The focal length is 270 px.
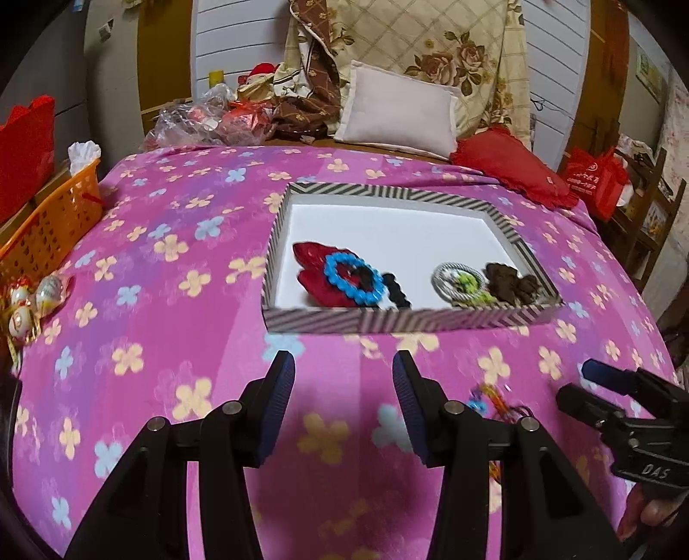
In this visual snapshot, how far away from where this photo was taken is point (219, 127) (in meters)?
0.664

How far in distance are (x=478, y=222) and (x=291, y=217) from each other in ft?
0.986

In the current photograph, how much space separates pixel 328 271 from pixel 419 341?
0.104m

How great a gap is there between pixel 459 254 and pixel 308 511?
0.326 m

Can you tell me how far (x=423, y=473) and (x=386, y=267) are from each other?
0.212 m

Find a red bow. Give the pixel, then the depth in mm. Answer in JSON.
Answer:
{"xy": [307, 258], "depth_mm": 267}

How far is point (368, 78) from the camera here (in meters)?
0.721

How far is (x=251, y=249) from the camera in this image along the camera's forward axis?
300 mm

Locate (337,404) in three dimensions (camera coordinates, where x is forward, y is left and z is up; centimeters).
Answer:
(18.6, 0.5, -8.6)

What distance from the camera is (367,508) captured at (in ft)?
0.434

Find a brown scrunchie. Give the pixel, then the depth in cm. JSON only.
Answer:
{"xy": [510, 282], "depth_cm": 25.8}

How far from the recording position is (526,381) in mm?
204

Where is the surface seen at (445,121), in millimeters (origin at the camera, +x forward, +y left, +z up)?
(732, -345, 579)

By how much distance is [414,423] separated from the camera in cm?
8.2

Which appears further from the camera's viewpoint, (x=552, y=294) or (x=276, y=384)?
(x=552, y=294)

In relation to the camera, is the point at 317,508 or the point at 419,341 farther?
the point at 419,341

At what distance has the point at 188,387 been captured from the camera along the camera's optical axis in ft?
0.585

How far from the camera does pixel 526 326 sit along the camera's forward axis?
252 millimetres

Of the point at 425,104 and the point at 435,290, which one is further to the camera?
the point at 425,104
